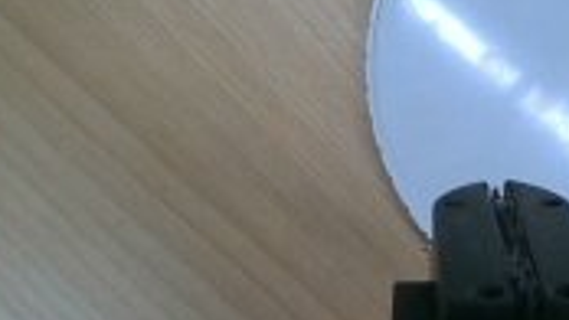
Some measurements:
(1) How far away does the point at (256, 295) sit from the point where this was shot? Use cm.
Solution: Approximately 24.2 centimeters.
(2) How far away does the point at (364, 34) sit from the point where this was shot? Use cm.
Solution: Approximately 24.0 centimeters.
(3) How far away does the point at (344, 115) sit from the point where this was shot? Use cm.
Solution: Approximately 23.9 centimeters.
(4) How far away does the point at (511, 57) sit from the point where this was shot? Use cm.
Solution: Approximately 21.8 centimeters.
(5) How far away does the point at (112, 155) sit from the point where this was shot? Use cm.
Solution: Approximately 25.9 centimeters.
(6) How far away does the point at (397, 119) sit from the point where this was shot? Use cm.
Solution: Approximately 22.3 centimeters.
